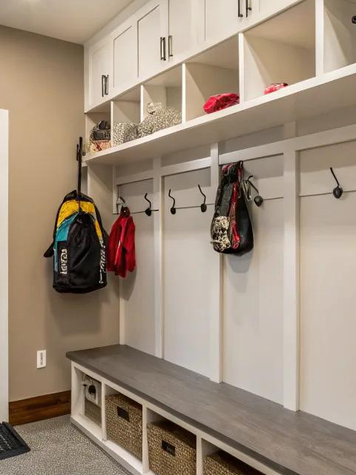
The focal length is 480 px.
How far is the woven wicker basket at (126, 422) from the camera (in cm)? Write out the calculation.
Edges: (110, 393), (140, 460)
Actual size ≈ 42.9 cm
Size in the image = sqrt((140 - 110)^2 + (460 - 393)^2) = 73 px
Depth = focal length * actual size / size in the image = 480 * 42.9 / 73 = 282.1 cm
